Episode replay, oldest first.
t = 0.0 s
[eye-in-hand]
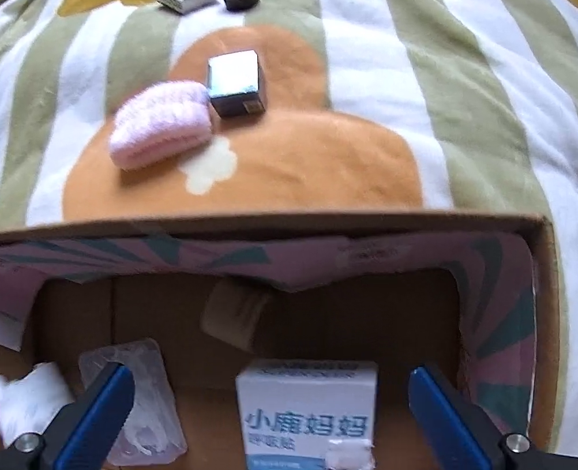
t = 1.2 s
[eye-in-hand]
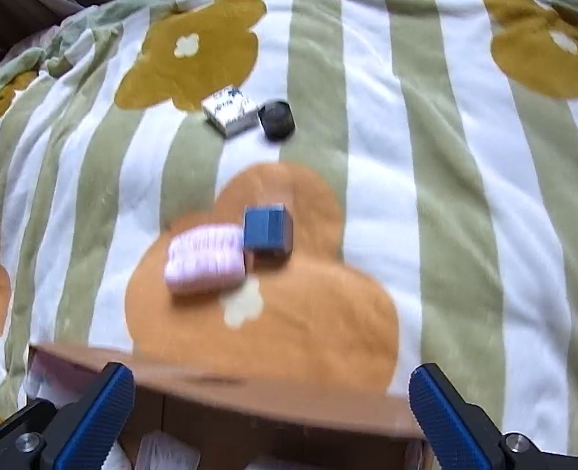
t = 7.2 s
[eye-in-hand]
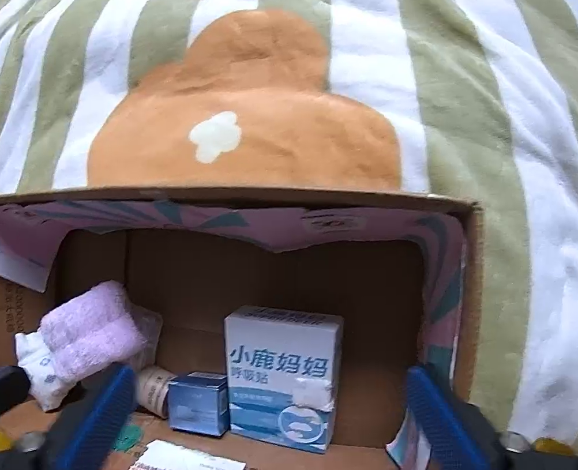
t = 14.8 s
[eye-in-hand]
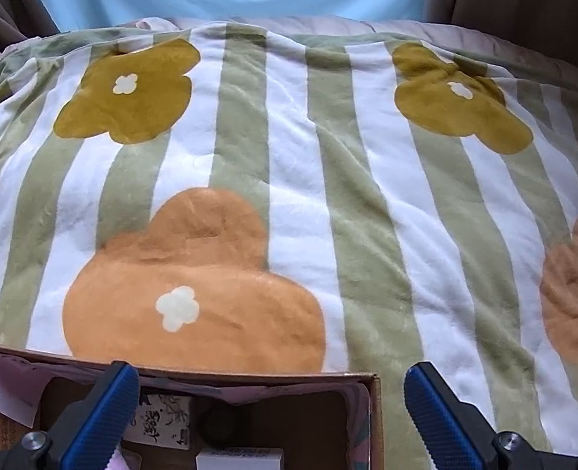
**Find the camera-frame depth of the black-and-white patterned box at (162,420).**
~252 mm

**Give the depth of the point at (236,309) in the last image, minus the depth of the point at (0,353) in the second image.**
-53 mm

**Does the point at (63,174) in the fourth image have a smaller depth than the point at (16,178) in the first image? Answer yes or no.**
No

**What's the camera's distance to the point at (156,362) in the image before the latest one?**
~243 mm

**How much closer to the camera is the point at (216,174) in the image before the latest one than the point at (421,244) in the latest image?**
96 mm

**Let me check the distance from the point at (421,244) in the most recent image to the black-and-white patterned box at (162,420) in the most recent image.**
~304 mm

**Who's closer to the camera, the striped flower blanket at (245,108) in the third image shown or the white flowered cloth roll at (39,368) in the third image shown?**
The white flowered cloth roll

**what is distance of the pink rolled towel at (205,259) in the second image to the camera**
~309 mm

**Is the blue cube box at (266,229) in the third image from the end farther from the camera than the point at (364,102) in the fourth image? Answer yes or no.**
No

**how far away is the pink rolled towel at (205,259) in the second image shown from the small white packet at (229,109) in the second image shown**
~185 mm

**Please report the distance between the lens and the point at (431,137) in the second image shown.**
~338 mm

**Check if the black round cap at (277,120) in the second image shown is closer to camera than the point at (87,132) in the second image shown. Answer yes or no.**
Yes

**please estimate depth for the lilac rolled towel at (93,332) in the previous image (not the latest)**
~198 mm

